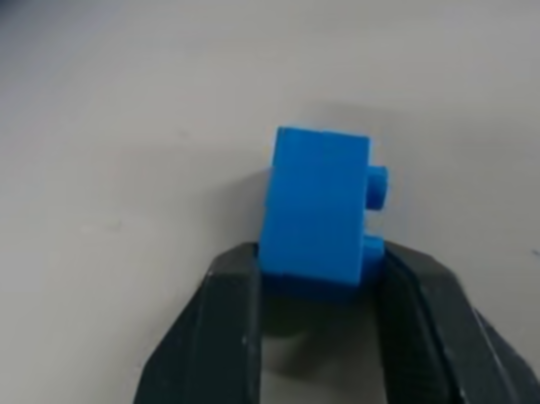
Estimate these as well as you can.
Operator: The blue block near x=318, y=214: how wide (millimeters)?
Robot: 18
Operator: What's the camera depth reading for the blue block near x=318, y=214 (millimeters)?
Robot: 90
